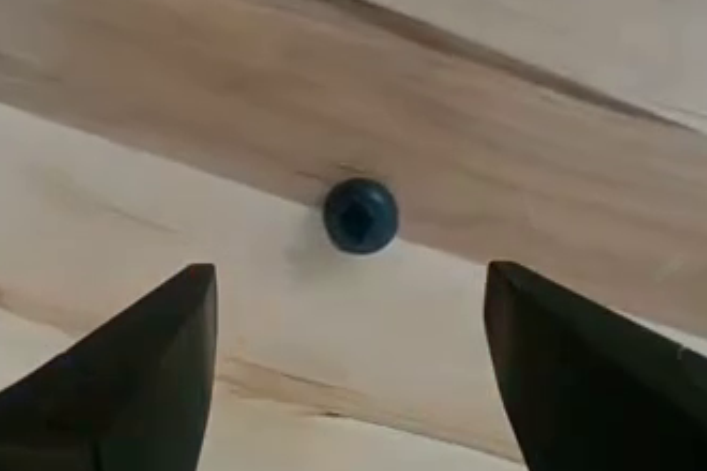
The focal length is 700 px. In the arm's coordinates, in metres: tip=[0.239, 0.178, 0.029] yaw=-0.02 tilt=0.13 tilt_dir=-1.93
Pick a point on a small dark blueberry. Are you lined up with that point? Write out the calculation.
Small dark blueberry: at (360, 215)
Going straight down, the gripper lands at: (353, 179)
Gap right in the image ≈ 0.001 m
Gap up in the image ≈ -0.006 m
Image right, in the arm's axes = (cos(yaw), sin(yaw)) = (cos(-0.02), sin(-0.02)) = (1.000, -0.020)
Image up, in the arm's axes = (-sin(yaw), cos(yaw)) = (0.020, 1.000)
Move = gap right × image right + gap up × image up = 0.001 × (1.000, -0.020) + (-0.006) × (0.020, 1.000) = (0.001, -0.006) m
New position = tip + move = (0.239, 0.178) + (0.001, -0.006) = (0.240, 0.172) m
Length of the move = √(0.001² + (-0.006)²) = 0.006 m
Lined up (within 0.02 m)? 0.006 < 0.02, so yes
